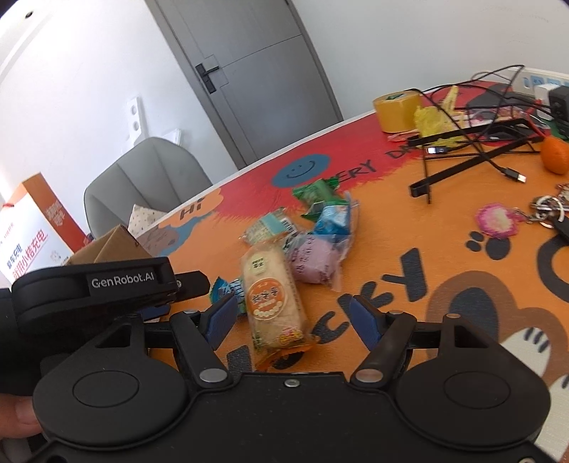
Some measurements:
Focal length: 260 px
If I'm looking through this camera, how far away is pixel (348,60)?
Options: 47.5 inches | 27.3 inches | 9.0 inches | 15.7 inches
47.5 inches
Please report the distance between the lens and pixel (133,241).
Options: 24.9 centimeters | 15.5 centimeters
24.9 centimeters
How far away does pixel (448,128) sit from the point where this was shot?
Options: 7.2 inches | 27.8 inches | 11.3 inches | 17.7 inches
11.3 inches
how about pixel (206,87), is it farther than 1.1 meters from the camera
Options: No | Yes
Yes
